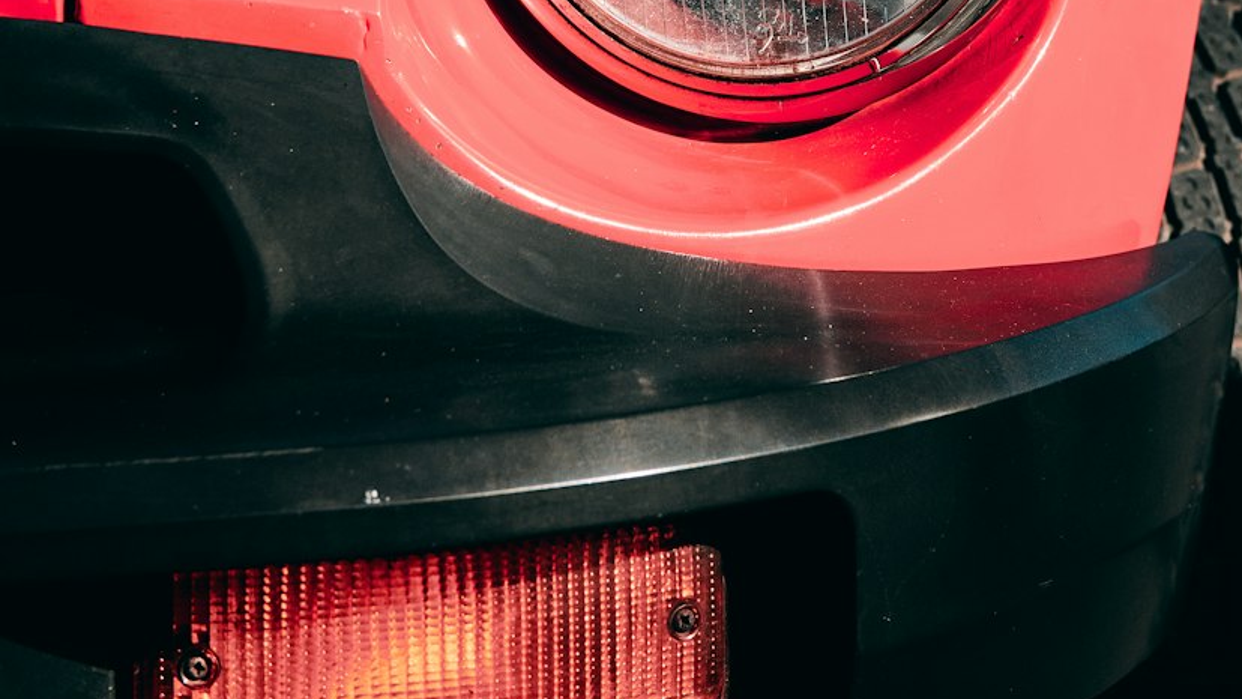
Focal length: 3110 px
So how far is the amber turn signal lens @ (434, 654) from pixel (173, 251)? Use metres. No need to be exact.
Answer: 0.16 metres
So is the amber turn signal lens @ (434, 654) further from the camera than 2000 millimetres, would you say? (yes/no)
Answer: no
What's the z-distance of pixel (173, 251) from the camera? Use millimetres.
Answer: 1067 millimetres
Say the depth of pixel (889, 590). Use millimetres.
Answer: 1040 millimetres
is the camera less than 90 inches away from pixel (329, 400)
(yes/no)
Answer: yes
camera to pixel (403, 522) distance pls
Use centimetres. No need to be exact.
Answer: 99 centimetres
